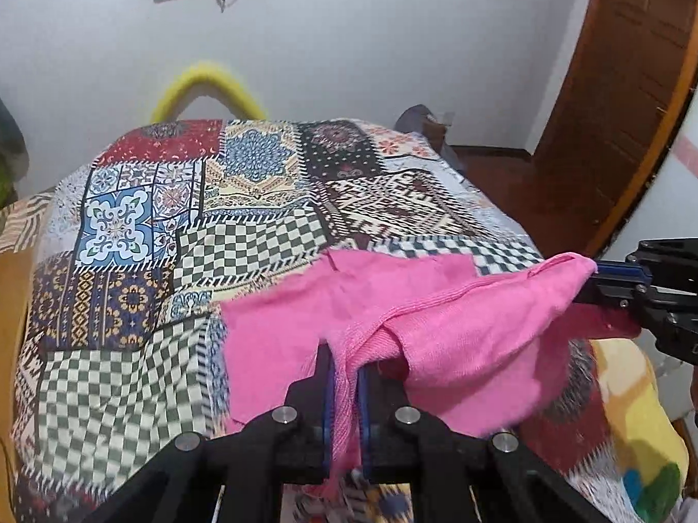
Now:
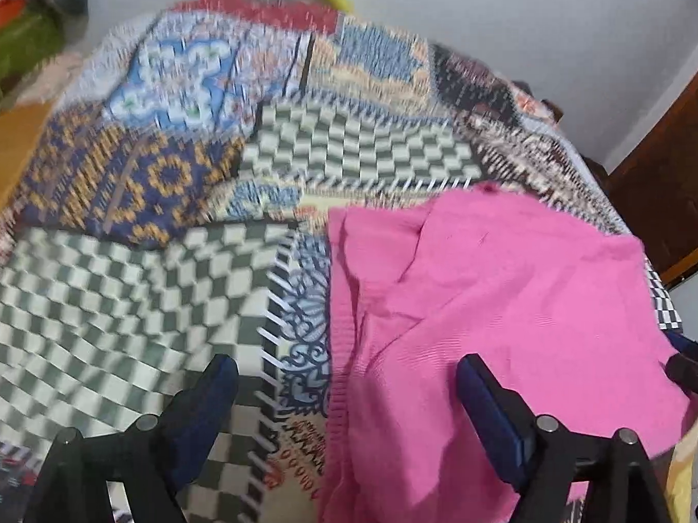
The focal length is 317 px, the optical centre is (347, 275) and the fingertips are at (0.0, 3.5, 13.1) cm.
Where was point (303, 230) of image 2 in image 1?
[212, 317]
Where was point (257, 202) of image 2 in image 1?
[186, 306]
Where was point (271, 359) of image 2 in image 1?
[205, 392]
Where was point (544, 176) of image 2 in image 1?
[387, 216]
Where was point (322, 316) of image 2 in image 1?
[224, 363]
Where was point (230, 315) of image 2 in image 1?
[182, 374]
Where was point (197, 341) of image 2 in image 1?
[170, 393]
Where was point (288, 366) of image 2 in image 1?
[214, 393]
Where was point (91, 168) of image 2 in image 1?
[80, 304]
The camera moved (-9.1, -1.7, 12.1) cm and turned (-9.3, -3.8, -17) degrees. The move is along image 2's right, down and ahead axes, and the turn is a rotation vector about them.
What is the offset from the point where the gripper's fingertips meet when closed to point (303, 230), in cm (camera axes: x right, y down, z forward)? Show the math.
Match in image 1: (212, 317)
Lens distortion: too large to triangulate
Depth by eye ≈ 19.2 cm
Right of the camera = (x - centre x) × depth / focal length = (303 - 347) × 19.2 / 317 = -2.7 cm
Down from the camera = (y - centre y) × depth / focal length = (230 - 275) × 19.2 / 317 = -2.7 cm
Offset = (right, down, depth) - fingertips = (-2.7, -2.7, 19.2) - (0.0, 3.5, 13.1) = (-2.7, -6.2, 6.1) cm
Between the fingers? no
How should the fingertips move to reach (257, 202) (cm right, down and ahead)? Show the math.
Match in image 1: (186, 306)
Lens distortion: too large to triangulate
Depth by eye ≈ 21.4 cm
Right of the camera ≈ -6.4 cm
Down from the camera ≈ -5.2 cm
Offset = (right, down, depth) - fingertips = (-6.4, -5.2, 21.4) - (0.0, 3.5, 13.1) = (-6.4, -8.7, 8.3) cm
Between the fingers? no
